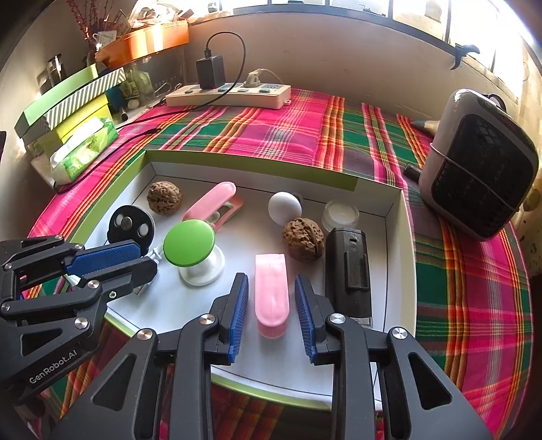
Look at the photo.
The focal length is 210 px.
If the picture were mirrored top-to-bottom, would the white ball at (285, 208) then sit nearer the top edge than the pink clip at (271, 300)?
Answer: no
If you swept your eyes down from the top edge of the picture, which of the pink clip at (271, 300) or the white ball at (285, 208) would you come to first?
Answer: the white ball
